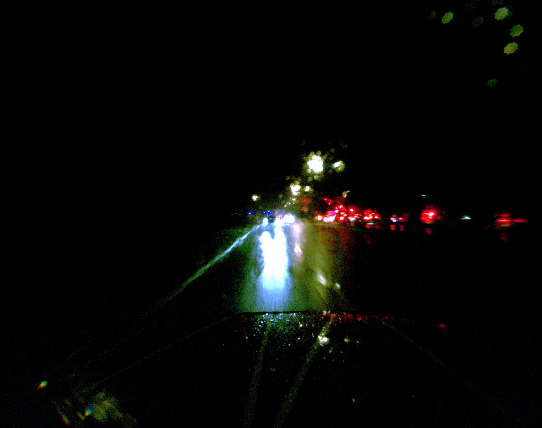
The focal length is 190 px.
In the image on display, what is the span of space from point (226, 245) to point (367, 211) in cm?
5563

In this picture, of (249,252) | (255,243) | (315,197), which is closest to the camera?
(249,252)

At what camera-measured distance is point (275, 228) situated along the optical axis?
2234cm

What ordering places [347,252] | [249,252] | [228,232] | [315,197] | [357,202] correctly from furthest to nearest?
[357,202] → [315,197] → [228,232] → [249,252] → [347,252]

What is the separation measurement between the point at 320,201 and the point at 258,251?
45.7 meters

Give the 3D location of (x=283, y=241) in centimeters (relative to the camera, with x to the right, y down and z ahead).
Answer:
(73, 167, 1274)

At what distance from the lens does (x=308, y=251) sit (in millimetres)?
8721

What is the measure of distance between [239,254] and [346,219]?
2556 centimetres

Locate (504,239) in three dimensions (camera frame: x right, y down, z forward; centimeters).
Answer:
(1348, 133, 1106)

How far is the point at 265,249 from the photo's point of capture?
31.1 feet

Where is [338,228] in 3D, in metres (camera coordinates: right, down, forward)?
(7.96, 1.49, 22.72)

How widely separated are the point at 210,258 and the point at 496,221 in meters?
21.7

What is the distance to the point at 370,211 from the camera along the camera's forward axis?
55853 mm

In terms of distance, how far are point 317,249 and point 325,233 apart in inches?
332

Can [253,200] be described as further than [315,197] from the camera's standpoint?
Yes

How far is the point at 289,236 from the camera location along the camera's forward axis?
51.0ft

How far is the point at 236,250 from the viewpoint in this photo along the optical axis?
986cm

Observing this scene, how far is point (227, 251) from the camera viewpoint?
9022 mm

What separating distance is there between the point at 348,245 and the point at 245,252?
542cm

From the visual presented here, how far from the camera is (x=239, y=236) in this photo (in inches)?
548

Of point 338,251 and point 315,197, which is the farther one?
point 315,197

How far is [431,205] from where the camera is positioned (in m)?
48.2

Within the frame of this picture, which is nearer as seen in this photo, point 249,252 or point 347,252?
point 347,252
